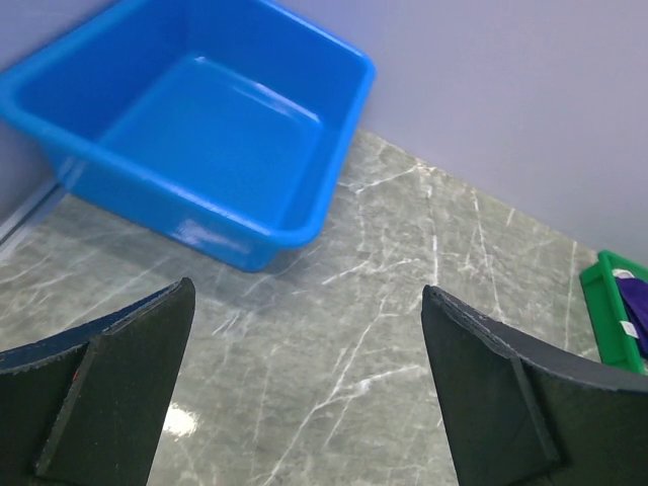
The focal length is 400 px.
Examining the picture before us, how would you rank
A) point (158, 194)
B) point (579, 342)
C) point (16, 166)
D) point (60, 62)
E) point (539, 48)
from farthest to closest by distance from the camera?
point (579, 342)
point (539, 48)
point (16, 166)
point (60, 62)
point (158, 194)

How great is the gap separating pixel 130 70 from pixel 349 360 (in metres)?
0.448

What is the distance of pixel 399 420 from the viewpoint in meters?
0.443

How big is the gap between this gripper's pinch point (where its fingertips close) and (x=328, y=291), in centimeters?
35.2

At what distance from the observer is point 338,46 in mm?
580

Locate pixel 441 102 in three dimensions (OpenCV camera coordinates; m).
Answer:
(0.194, -0.232, 0.640)

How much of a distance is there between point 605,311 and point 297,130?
0.580 meters

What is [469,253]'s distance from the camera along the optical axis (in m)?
0.638

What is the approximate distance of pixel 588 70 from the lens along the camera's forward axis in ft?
1.817

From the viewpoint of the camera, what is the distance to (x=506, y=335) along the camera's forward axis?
95mm

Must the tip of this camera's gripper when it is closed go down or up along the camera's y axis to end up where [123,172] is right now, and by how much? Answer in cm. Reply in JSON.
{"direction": "up", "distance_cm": 8.0}

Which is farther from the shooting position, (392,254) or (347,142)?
(392,254)

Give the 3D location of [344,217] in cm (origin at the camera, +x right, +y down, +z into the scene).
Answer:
(3.2, -4.1, 57.7)

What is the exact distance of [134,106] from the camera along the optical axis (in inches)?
20.83

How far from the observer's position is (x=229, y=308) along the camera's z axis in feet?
1.439

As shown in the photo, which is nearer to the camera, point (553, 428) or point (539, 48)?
point (553, 428)

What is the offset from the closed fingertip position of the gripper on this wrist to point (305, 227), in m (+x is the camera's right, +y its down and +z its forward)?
(-0.010, -0.035, 0.226)

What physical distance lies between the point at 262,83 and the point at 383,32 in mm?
204

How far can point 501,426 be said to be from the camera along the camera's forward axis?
0.083 m

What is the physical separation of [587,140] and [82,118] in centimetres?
71.9

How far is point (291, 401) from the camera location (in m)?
0.410

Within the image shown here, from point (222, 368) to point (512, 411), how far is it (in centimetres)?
36.5

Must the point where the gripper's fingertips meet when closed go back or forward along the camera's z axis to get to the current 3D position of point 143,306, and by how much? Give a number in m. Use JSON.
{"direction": "back", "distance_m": 0.033}

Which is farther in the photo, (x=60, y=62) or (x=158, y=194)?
(x=60, y=62)

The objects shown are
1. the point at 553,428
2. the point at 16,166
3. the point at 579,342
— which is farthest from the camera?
the point at 579,342

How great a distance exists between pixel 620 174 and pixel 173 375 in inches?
30.59

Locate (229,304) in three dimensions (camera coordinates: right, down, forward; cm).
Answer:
(-10.4, 6.5, 44.1)
